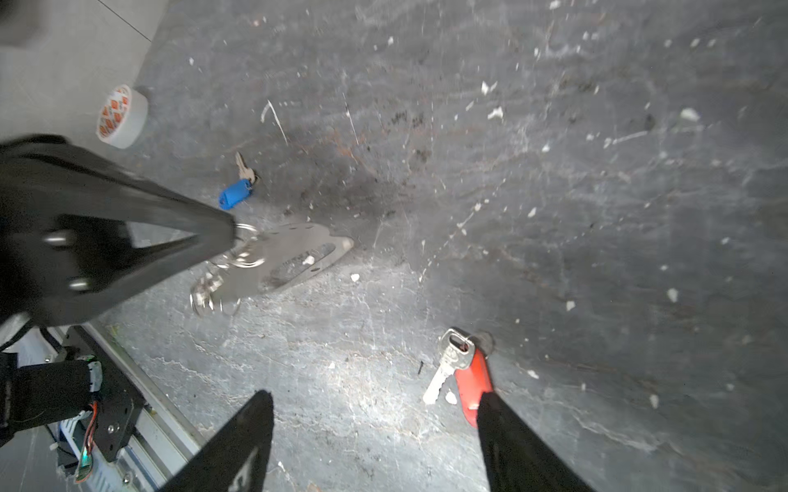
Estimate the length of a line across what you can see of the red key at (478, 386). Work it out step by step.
Physical span ~ 2.2 cm
Edge pixels: (458, 391), (491, 384)
Span in pixels = sqrt((491 - 458)**2 + (391 - 384)**2) = 34 px
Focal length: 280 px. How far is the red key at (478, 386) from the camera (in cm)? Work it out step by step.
Depth = focal length * physical span / span in pixels = 280 * 2.2 / 34 = 18.1 cm
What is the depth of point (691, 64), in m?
0.175
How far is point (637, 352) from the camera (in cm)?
16.0
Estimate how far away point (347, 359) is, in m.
0.230
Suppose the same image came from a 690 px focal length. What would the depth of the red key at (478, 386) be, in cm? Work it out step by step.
Depth = focal length * physical span / span in pixels = 690 * 2.2 / 34 = 44.6 cm
